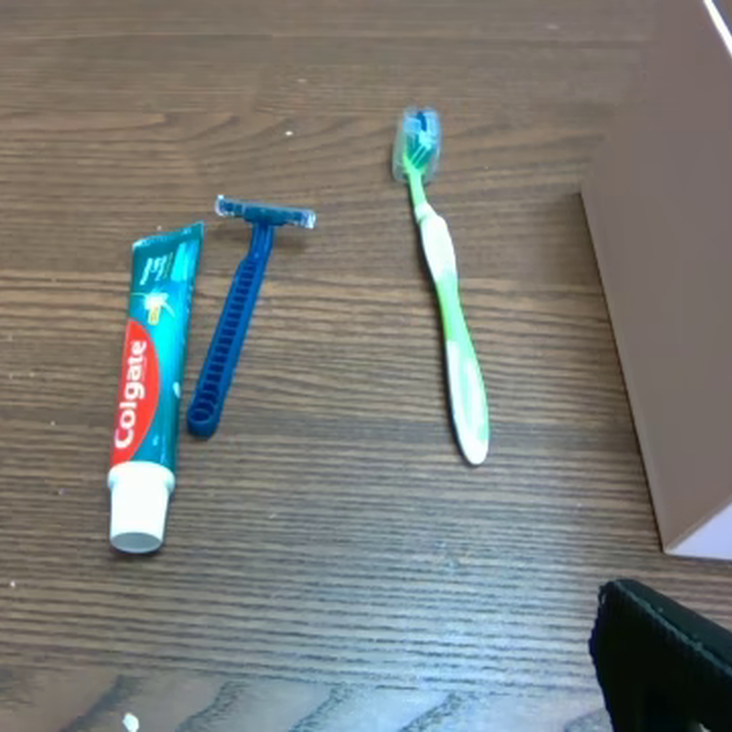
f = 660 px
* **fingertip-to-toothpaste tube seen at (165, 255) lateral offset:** Left 2 inches
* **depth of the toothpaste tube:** 11 inches
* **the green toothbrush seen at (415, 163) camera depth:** 12 inches
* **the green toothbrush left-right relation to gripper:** Right
